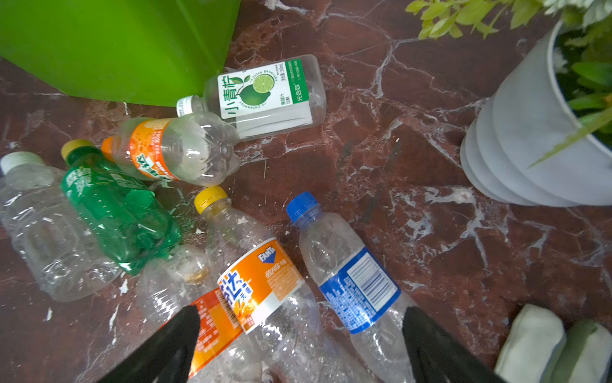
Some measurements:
Which object has the larger distance to the gripper's fingertips, the lime-green bin at (128, 51) or the green-and-white label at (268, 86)? Answer: lime-green bin
The flower pot at (526, 120) is fixed in place; which horizontal direction should the green-and-white label be shifted to reach it? Answer: right
gripper needs to back off from the flower pot at (526, 120) — up or down in the frame? Answer: down
Versus the flower pot at (526, 120), is the green-and-white label closer or farther in camera depth? Answer: farther
